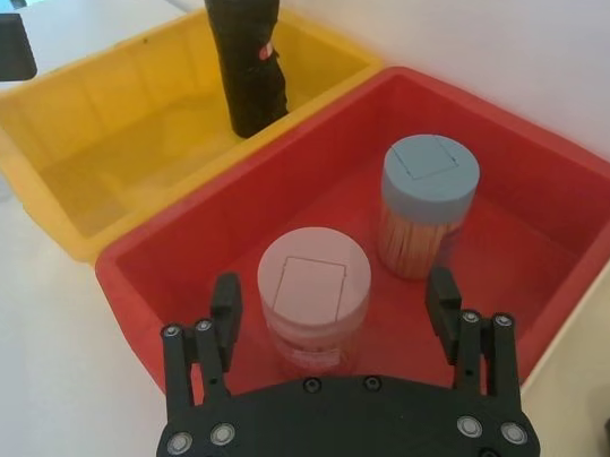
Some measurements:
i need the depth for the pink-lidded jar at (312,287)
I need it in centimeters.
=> Approximately 18.9 cm
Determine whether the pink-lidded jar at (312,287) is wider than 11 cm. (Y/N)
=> N
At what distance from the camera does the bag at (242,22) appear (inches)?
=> Approximately 11.6 in
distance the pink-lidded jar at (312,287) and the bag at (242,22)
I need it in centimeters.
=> Approximately 19.0 cm
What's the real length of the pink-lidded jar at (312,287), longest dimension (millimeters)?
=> Approximately 67 mm
